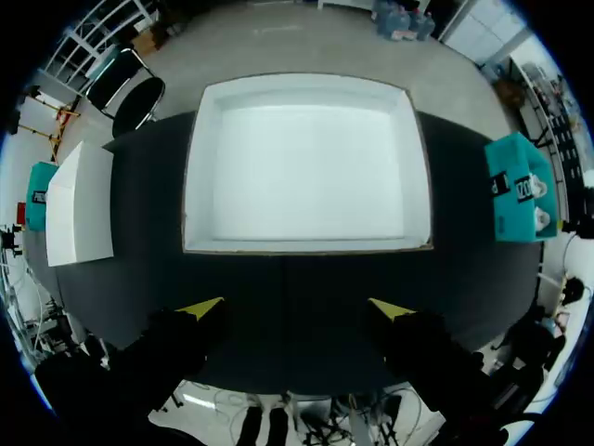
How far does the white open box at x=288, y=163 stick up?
It's 8.9 centimetres tall.
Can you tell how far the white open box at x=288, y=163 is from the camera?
That's 35.1 centimetres.
